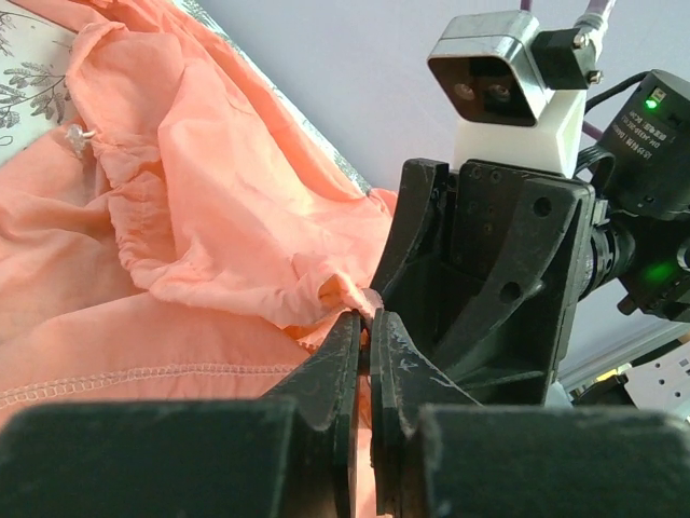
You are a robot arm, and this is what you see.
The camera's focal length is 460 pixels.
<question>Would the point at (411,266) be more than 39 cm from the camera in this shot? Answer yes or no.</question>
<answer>no</answer>
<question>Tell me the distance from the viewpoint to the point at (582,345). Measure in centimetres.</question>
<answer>85.8 cm</answer>
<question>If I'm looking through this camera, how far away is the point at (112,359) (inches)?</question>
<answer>7.7 in</answer>
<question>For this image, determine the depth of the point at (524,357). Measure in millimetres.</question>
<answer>185 mm</answer>
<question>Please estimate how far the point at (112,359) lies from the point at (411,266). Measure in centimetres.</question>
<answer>12.9 cm</answer>
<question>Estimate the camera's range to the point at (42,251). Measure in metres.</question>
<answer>0.219 m</answer>
